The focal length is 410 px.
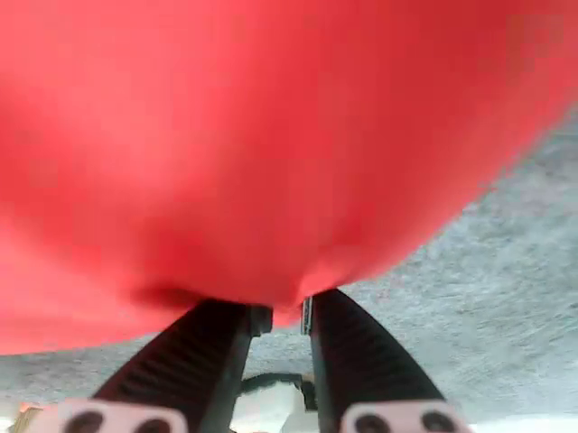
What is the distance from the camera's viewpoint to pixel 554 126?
91mm

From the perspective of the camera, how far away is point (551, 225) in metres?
0.122

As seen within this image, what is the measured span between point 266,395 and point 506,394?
0.157m

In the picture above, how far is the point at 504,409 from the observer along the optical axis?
0.296 meters

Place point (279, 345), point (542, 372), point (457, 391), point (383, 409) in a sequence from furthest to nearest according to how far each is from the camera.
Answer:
1. point (457, 391)
2. point (542, 372)
3. point (279, 345)
4. point (383, 409)

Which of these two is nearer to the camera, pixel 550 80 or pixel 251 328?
pixel 550 80

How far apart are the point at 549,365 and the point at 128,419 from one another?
23.3 cm

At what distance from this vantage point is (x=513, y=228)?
123 millimetres

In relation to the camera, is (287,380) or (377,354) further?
(287,380)

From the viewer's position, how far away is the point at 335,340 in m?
0.099

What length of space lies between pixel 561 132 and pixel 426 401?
0.219ft

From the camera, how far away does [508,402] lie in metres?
0.283

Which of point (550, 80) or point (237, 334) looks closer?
point (550, 80)

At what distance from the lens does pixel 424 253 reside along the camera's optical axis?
13.3 centimetres

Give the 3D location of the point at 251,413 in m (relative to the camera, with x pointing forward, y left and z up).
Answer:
(0.238, 0.027, -0.115)

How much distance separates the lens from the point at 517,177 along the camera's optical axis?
0.343ft

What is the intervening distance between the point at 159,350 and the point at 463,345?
15.5 cm

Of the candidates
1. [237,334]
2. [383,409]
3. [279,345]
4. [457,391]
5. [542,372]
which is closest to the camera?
[383,409]

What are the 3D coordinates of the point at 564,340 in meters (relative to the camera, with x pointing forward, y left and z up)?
(0.198, -0.130, -0.060)

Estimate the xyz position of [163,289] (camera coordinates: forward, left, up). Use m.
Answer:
(0.135, 0.044, -0.024)

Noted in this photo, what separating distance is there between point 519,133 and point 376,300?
87 mm

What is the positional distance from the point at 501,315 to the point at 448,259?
57mm

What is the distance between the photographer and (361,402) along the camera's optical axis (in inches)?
3.15
